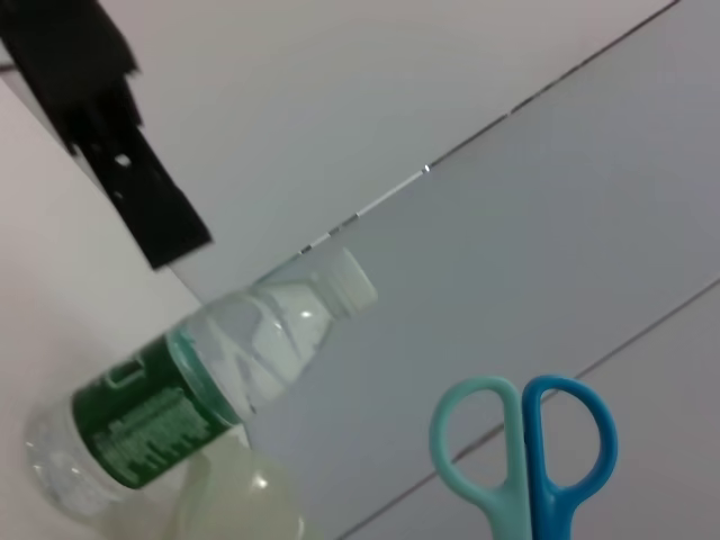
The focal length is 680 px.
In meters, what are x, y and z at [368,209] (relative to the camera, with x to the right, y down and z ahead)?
(0.001, -0.080, 0.878)

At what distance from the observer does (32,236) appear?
0.493 m

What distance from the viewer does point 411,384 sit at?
63.3 cm

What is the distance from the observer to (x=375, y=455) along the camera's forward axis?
0.594m

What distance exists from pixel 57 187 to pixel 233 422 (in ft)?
1.291

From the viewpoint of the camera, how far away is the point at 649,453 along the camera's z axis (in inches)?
19.08

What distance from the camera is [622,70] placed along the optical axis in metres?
0.828

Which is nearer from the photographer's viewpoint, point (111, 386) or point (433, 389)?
point (111, 386)

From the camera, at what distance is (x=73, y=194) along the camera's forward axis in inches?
25.66

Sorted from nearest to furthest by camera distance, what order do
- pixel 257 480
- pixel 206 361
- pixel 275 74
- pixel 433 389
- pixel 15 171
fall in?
pixel 206 361 < pixel 257 480 < pixel 15 171 < pixel 433 389 < pixel 275 74

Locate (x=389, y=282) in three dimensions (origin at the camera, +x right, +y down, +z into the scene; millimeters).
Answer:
(25, 13, 754)

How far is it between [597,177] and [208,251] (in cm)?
45.8

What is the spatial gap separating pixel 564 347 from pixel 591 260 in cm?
10.1

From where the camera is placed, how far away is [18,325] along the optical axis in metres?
0.394

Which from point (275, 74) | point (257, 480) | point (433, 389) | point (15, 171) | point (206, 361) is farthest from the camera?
point (275, 74)

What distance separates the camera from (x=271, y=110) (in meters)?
0.781

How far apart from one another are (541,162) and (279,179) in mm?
308

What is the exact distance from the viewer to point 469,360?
62.1 centimetres

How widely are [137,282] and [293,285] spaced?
0.374m

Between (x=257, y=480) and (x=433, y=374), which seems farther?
(x=433, y=374)

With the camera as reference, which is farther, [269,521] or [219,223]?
[219,223]

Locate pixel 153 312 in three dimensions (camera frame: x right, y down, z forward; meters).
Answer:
(-0.203, 0.038, 0.649)

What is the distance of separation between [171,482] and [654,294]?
0.410m
